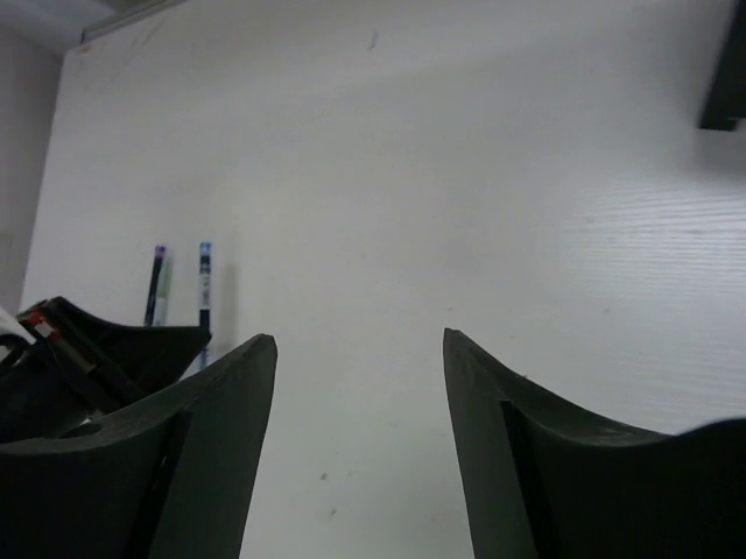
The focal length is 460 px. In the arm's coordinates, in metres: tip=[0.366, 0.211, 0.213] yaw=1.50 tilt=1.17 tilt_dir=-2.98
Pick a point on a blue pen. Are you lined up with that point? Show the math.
Blue pen: pixel (205, 249)
Spot straight below the gripper: (504, 367)
Gap right in the image ≈ -0.268 m
Gap up in the image ≈ 0.119 m
Image right, in the arm's axes = (cos(yaw), sin(yaw)) = (cos(1.50), sin(1.50)) = (0.071, 0.997)
Image up, in the arm's axes = (-sin(yaw), cos(yaw)) = (-0.997, 0.071)
Move = gap right × image right + gap up × image up = -0.268 × (0.071, 0.997) + 0.119 × (-0.997, 0.071) = (-0.138, -0.259) m
Target = tip + move = (0.366, 0.211) + (-0.138, -0.259) = (0.228, -0.048) m
Distance to move = √((-0.138)² + (-0.259)²) = 0.293 m
Lined up (within 0.02 m)? 0.293 ≥ 0.02, so no
